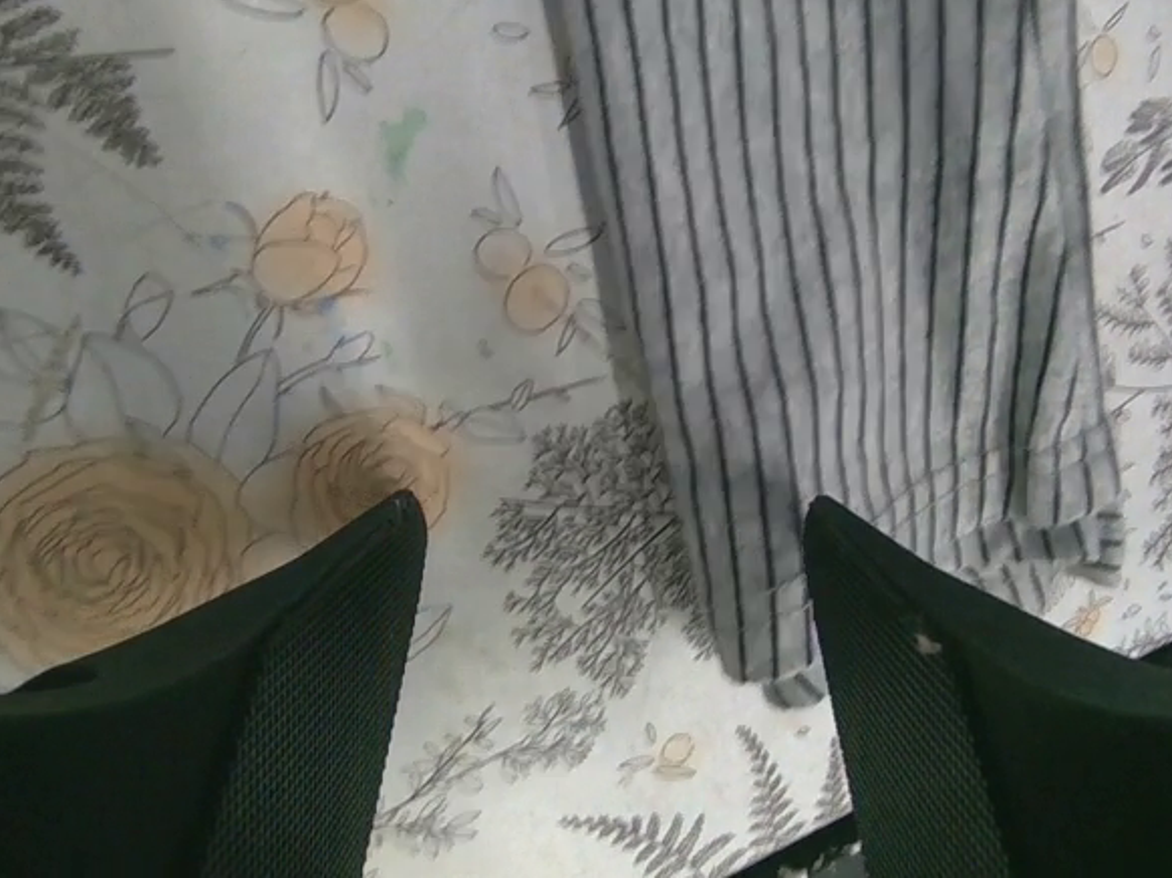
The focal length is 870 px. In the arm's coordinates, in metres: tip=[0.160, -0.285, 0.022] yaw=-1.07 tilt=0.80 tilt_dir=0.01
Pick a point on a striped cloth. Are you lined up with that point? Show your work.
Striped cloth: pixel (822, 53)
Spot straight below the gripper: (576, 487)
Error right in the picture ≈ 0.048 m
Error up in the picture ≈ 0.082 m
Picture right, in the arm's axes = (cos(yaw), sin(yaw)) = (cos(-1.07), sin(-1.07)) = (0.480, -0.877)
Picture up, in the arm's axes = (-sin(yaw), cos(yaw)) = (0.877, 0.480)
Move = error right · picture right + error up · picture up = 0.048 · (0.480, -0.877) + 0.082 · (0.877, 0.480) = (0.095, -0.003) m
Goal = tip + move = (0.160, -0.285) + (0.095, -0.003) = (0.255, -0.288) m
Length of the move = √(0.095² + (-0.003)²) = 0.095 m
Lined up (within 0.02 m)? 0.095 ≥ 0.02, so no
